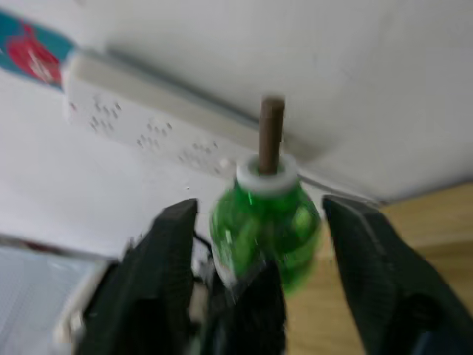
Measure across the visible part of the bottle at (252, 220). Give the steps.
Real size ≈ 4.0 cm
Edges: (212, 216), (320, 227)
Size in pixels = √((320 − 212)² + (227 − 216)²) = 109 px
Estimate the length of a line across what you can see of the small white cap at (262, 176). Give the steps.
Real size ≈ 2.1 cm
Edges: (236, 176), (298, 176)
Size in pixels = 298 − 236 = 62 px
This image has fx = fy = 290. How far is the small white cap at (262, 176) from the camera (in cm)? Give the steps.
Distance from the camera = focal length × real size / size in pixels = 290 × 2.1 / 62 = 9.8 cm
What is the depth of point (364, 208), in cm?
8.1
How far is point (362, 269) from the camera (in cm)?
7.0
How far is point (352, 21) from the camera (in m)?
0.176
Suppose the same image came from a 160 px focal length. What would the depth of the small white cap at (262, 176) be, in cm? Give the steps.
Distance from the camera = focal length × real size / size in pixels = 160 × 2.1 / 62 = 5.4 cm
